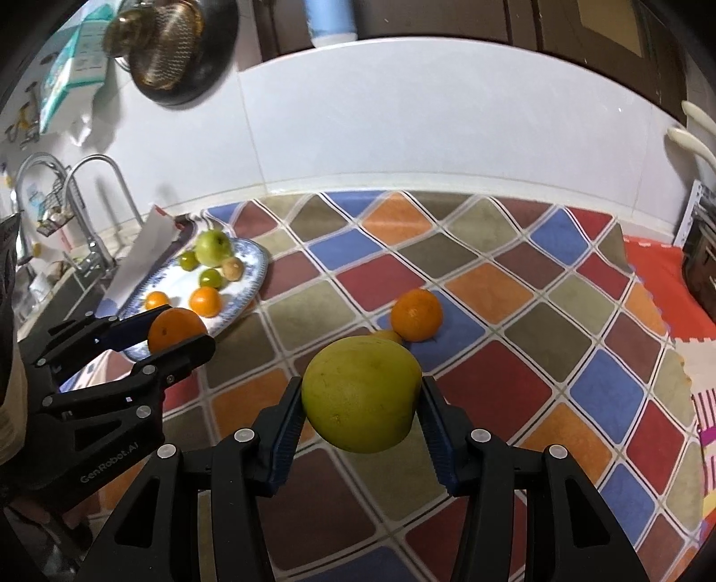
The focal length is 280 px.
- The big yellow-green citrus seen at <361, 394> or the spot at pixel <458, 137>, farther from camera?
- Ranking the big yellow-green citrus seen at <361, 394> and the spot at pixel <458, 137> by depth, the farther comes out as the spot at pixel <458, 137>.
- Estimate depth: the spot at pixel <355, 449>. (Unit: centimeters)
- From where the picture was taken, the spot at pixel <355, 449> is about 9.3 cm away.
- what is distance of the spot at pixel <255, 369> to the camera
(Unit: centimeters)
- The z-distance from the camera to the spot at pixel <255, 369> is 21.0 cm.
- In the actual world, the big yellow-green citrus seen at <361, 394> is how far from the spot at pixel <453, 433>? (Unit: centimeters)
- In the real scene, the big yellow-green citrus seen at <361, 394> and the spot at pixel <453, 433> are separated by 3.3 cm, point to point.
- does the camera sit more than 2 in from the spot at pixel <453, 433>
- yep
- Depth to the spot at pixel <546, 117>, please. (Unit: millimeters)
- The depth of the spot at pixel <546, 117> is 220 mm.
